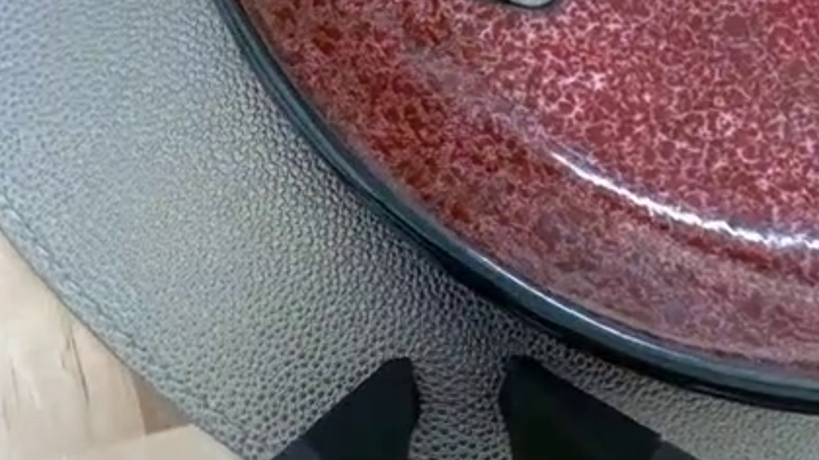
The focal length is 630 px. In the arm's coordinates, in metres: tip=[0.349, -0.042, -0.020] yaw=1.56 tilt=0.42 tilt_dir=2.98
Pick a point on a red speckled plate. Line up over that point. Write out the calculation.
Red speckled plate: pixel (701, 151)
Where the gripper would land: (463, 393)
Gap right in the picture ≈ 0.041 m
Gap up in the picture ≈ 0.041 m
Picture right, in the arm's axes = (cos(yaw), sin(yaw)) = (cos(1.56), sin(1.56)) = (0.011, 1.000)
Picture up, in the arm's axes = (-sin(yaw), cos(yaw)) = (-1.000, 0.011)
Move = gap right * picture right + gap up * picture up = 0.041 * (0.011, 1.000) + 0.041 * (-1.000, 0.011) = (-0.041, 0.041) m
Target = tip + move = (0.349, -0.042) + (-0.041, 0.041) = (0.308, -0.001) m
Distance to move = sqrt((-0.041)^2 + 0.041^2) = 0.058 m
Lined up already (within 0.02 m)? 0.058 >= 0.02, so no
